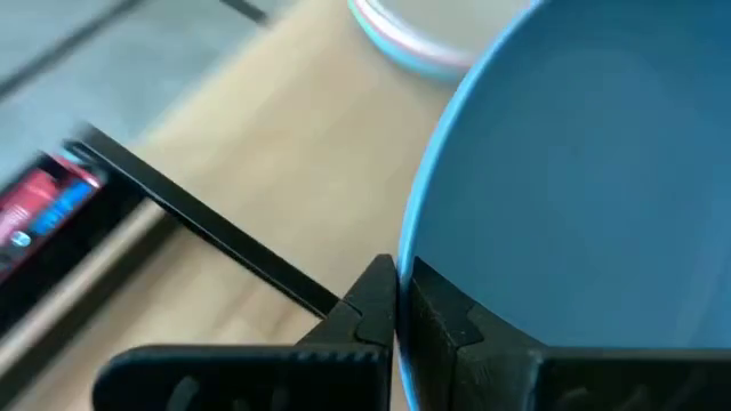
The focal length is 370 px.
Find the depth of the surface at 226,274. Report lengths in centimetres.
It's 35.5 cm away.
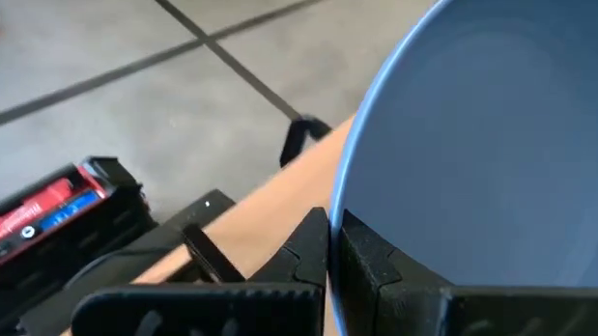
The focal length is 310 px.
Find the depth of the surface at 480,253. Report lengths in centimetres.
It's 14.7 cm away.
